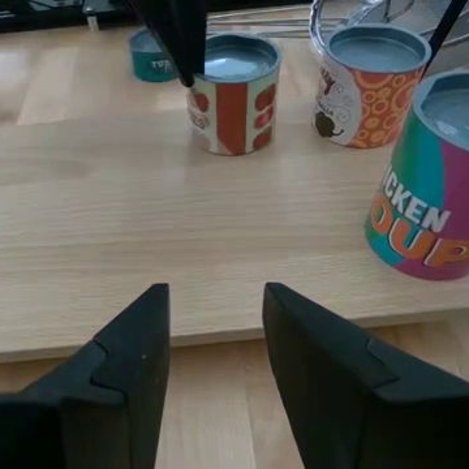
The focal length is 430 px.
fingertip closer (the red-labelled can at 236,94 or the pink can at 464,170)	The pink can
